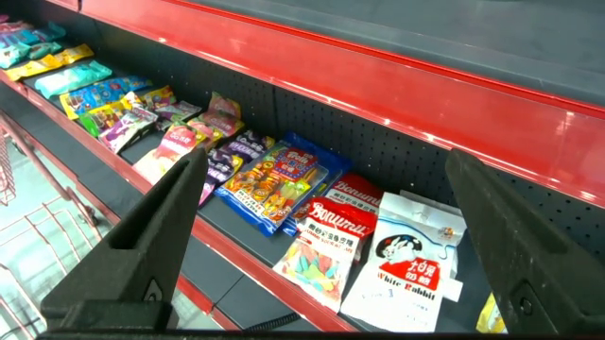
the spot at column 22, row 50 farther than the spot at column 169, row 139 by - 427 mm
nearer the camera, the spot at column 59, row 66 or the spot at column 317, row 161 - the spot at column 317, row 161
camera-to-spot at column 113, row 83 distance - 981 mm
nearer item, the spot at column 227, row 78 vs the spot at column 289, row 303 - the spot at column 289, row 303
